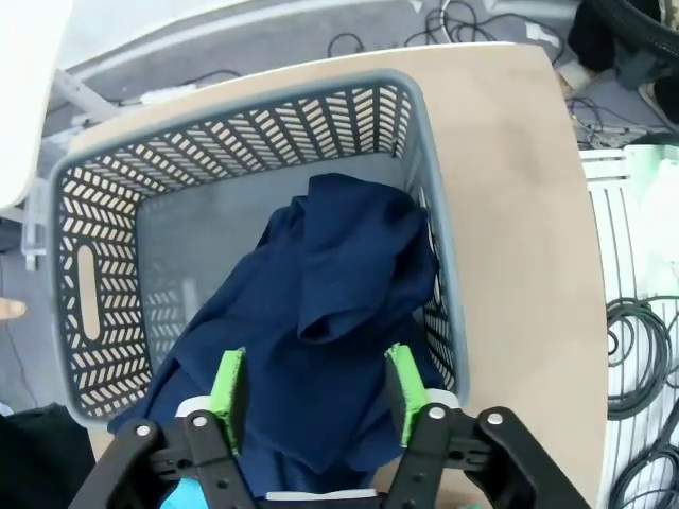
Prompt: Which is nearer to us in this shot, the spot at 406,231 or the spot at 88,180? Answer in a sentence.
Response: Pretty sure it's the spot at 406,231.

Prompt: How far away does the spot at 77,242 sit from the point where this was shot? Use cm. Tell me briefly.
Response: About 29.9 cm.

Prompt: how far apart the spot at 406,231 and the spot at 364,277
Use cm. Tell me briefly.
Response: Just about 4.7 cm.

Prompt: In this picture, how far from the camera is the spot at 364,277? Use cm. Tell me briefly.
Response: Close to 21.2 cm.

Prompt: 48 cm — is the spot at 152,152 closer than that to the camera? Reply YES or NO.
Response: YES

